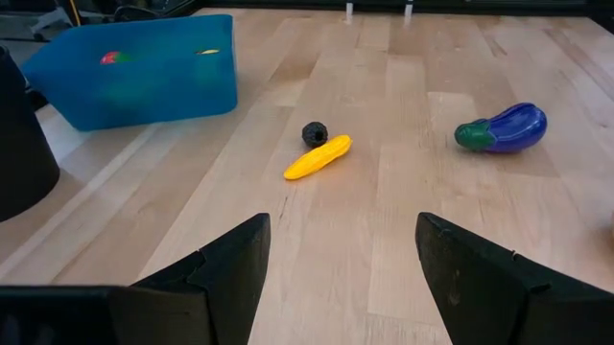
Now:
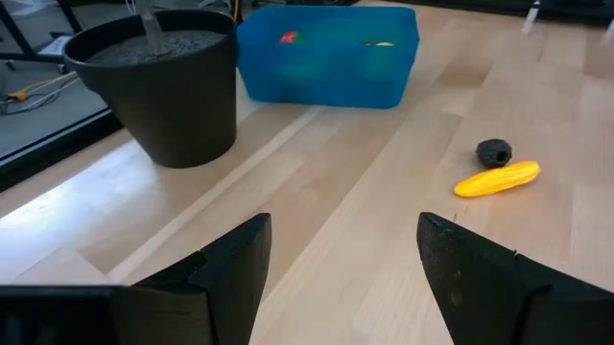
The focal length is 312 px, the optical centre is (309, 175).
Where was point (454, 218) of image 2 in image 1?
[285, 201]
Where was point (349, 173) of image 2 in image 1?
[187, 184]
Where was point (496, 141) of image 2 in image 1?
[313, 123]
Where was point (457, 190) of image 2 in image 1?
[286, 175]
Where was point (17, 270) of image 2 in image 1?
out of view
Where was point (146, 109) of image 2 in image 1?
out of view
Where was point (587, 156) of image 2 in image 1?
[390, 121]
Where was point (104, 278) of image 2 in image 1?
out of view
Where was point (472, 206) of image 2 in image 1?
[300, 186]
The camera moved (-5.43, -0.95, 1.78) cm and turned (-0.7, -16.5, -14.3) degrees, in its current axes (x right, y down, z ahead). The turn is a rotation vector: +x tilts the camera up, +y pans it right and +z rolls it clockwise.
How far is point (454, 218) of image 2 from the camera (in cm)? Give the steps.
In image 1: (285, 201)
Lens distortion: small
With the camera's turn undone = (285, 201) rotated by (0.7, 16.5, 14.3) degrees = (370, 202)
Parallax in x = 370 - 454 = -84 px
Pixels from centre = 370 - 309 = 61 px
Depth = (focal length · move right - pixels from centre · move ahead) / parallax = (312 · (-5.43) - 61 · 1.78) / (-84) = (-1694.16 - 108.58) / (-84) = -1802.74 / (-84) = 21.5 cm
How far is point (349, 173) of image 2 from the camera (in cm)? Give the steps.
In image 1: (187, 184)
Lens distortion: small
With the camera's turn undone = (187, 184) rotated by (0.7, 16.5, 14.3) degrees = (284, 162)
Parallax in x = 284 - 349 = -65 px
Pixels from centre = 284 - 309 = -25 px
Depth = (focal length · move right - pixels from centre · move ahead) / parallax = (312 · (-5.43) - (-25) · 1.78) / (-65) = (-1694.16 - (-44.5)) / (-65) = -1649.66 / (-65) = 25.4 cm
